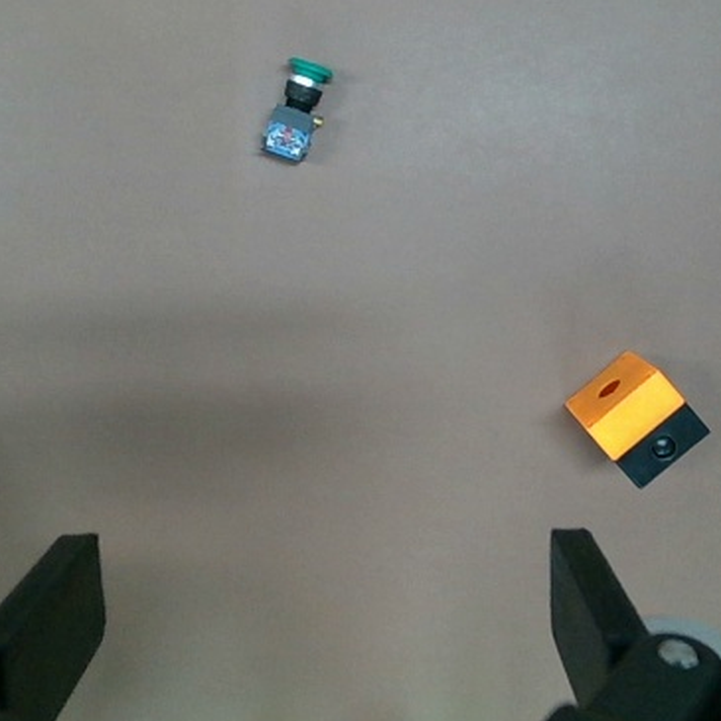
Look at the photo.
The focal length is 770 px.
Input: What's the grasp width for the orange block, in centimetres? Leave out the unit.
Output: 7.1
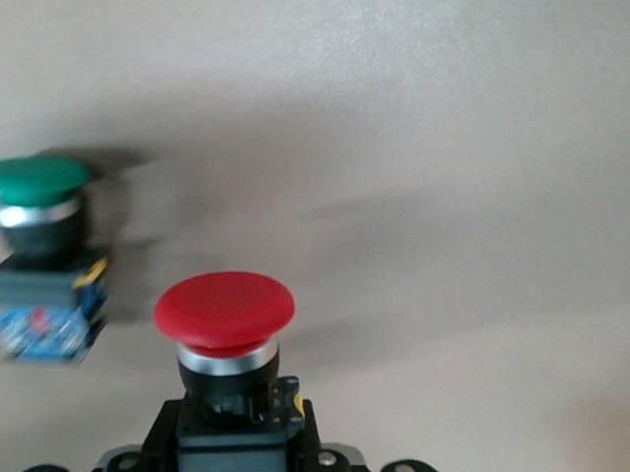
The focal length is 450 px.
Input: What's the grasp width for the red button at [219, 313], in centimetres? Leave out the unit.
Output: 3.9
